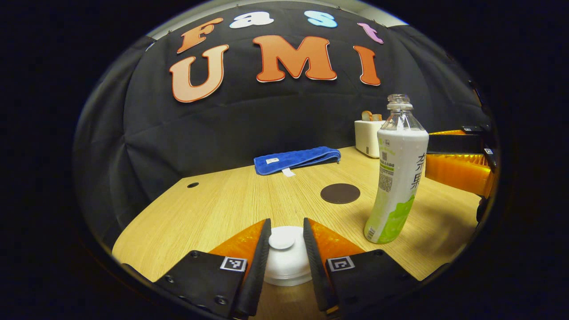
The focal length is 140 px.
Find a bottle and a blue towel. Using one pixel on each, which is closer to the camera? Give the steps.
Bottle: at (402, 134), depth ≈ 9.6 cm
Blue towel: at (273, 162), depth ≈ 57.8 cm
Depths: 9.6 < 57.8
Closer to the camera: bottle
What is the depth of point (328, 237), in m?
0.099
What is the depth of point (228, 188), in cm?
46.1
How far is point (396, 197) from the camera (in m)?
0.118
